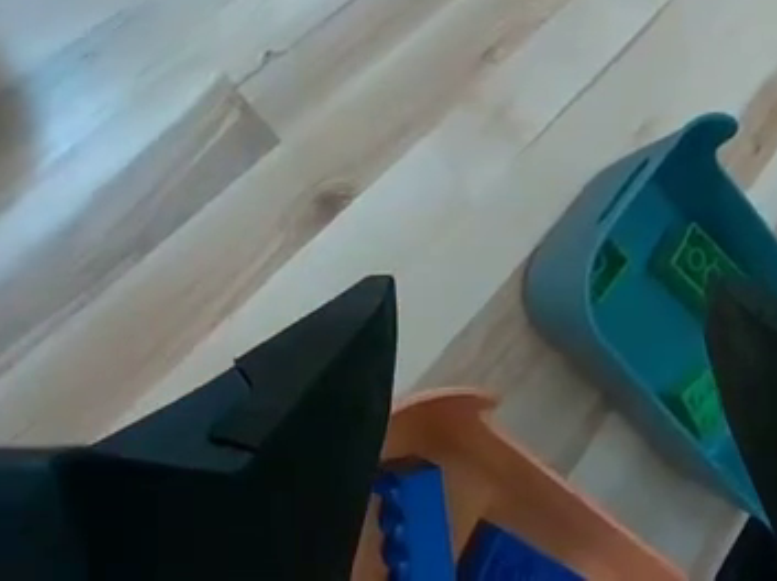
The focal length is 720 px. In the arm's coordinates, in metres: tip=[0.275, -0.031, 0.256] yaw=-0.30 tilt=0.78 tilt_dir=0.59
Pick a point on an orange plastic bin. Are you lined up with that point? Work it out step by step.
Orange plastic bin: at (507, 491)
Where the gripper would land if lowered straight down: (215, 345)
Offset right in the picture ≈ 0.135 m
Offset up in the picture ≈ -0.069 m
Picture right, in the arm's axes = (cos(yaw), sin(yaw)) = (cos(-0.30), sin(-0.30)) = (0.955, -0.296)
Picture up, in the arm's axes = (-sin(yaw), cos(yaw)) = (0.296, 0.955)
Move = offset right * picture right + offset up * picture up = 0.135 * (0.955, -0.296) + (-0.069) * (0.296, 0.955) = (0.109, -0.106) m
Target = tip + move = (0.275, -0.031) + (0.109, -0.106) = (0.384, -0.137) m
Length of the move = sqrt(0.109^2 + (-0.106)^2) = 0.152 m
Lined up (within 0.02 m)? 0.152 >= 0.02, so no
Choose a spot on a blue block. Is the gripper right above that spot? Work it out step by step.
Blue block: at (414, 524)
Where the gripper would land if lowered straight down: (215, 345)
Offset right in the picture ≈ 0.079 m
Offset up in the picture ≈ -0.075 m
Picture right, in the arm's axes = (cos(yaw), sin(yaw)) = (cos(-0.30), sin(-0.30)) = (0.955, -0.296)
Picture up, in the arm's axes = (-sin(yaw), cos(yaw)) = (0.296, 0.955)
Move = offset right * picture right + offset up * picture up = 0.079 * (0.955, -0.296) + (-0.075) * (0.296, 0.955) = (0.053, -0.095) m
Target = tip + move = (0.275, -0.031) + (0.053, -0.095) = (0.328, -0.126) m
Length of the move = sqrt(0.053^2 + (-0.095)^2) = 0.109 m
Lined up (within 0.02 m)? 0.109 >= 0.02, so no
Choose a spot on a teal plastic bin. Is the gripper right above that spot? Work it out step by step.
Teal plastic bin: at (659, 227)
Where the gripper would land if lowered straight down: (215, 345)
Offset right in the picture ≈ 0.245 m
Offset up in the picture ≈ 0.072 m
Picture right, in the arm's axes = (cos(yaw), sin(yaw)) = (cos(-0.30), sin(-0.30)) = (0.955, -0.296)
Picture up, in the arm's axes = (-sin(yaw), cos(yaw)) = (0.296, 0.955)
Move = offset right * picture right + offset up * picture up = 0.245 * (0.955, -0.296) + 0.072 * (0.296, 0.955) = (0.255, -0.004) m
Target = tip + move = (0.275, -0.031) + (0.255, -0.004) = (0.530, -0.035) m
Length of the move = sqrt(0.255^2 + (-0.004)^2) = 0.255 m
Lined up (within 0.02 m)? 0.255 >= 0.02, so no
